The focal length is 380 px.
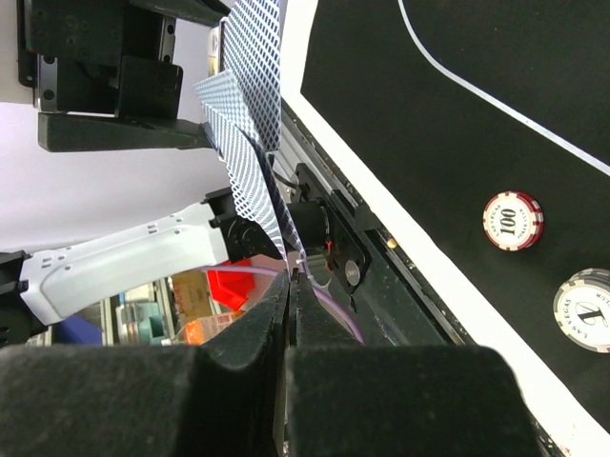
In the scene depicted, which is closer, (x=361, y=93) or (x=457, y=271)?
(x=457, y=271)

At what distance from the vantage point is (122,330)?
7.116 feet

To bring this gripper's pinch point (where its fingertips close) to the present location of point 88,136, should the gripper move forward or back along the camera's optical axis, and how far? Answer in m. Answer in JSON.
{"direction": "forward", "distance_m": 0.069}

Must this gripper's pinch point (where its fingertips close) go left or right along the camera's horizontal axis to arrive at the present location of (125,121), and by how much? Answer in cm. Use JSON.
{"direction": "left", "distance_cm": 10.7}

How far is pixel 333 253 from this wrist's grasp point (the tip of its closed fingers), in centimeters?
33.1

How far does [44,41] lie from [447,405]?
24.5cm

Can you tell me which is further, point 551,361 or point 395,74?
point 395,74

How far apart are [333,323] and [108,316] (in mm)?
2467

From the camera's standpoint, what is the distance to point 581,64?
0.208 meters

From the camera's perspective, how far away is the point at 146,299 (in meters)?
2.394

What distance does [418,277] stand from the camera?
0.361 meters

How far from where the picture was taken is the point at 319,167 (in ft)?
1.668

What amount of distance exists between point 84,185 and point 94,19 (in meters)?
0.507

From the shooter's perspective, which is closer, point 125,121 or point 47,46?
point 47,46

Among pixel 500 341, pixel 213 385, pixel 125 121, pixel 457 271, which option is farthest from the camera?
pixel 457 271

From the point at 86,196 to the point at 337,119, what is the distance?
18.73 inches

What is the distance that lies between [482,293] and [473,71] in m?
0.167

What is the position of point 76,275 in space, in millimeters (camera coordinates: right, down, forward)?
(-225, 44, 361)

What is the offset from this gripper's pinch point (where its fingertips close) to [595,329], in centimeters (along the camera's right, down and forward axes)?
(16.2, 3.4, 5.2)

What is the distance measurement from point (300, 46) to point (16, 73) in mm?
381

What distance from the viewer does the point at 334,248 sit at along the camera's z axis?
47.5 cm

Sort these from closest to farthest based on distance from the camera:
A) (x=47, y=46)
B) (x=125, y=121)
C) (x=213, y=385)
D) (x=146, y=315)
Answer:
(x=213, y=385)
(x=47, y=46)
(x=125, y=121)
(x=146, y=315)

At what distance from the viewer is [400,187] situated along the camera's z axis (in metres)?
0.360

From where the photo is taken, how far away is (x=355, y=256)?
1.425 ft

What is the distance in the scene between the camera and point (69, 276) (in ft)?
1.176

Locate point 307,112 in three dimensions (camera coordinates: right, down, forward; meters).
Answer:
(0.000, -0.162, 0.513)

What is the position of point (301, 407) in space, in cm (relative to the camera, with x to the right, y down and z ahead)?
(0.0, 1.5, 3.1)
